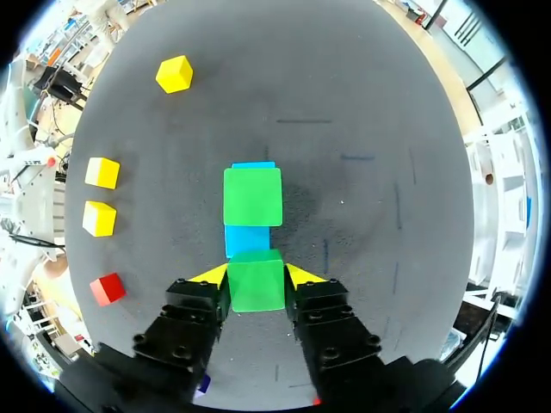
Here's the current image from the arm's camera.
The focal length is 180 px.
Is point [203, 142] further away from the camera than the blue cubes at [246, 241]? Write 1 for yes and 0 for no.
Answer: 1
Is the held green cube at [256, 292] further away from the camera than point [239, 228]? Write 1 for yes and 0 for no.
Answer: 0
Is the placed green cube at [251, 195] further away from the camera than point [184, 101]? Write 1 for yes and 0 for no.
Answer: 0
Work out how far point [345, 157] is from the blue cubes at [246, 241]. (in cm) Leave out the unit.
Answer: 11.2
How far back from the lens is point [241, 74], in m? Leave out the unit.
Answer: 0.162
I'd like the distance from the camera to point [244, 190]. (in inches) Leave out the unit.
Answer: 3.6
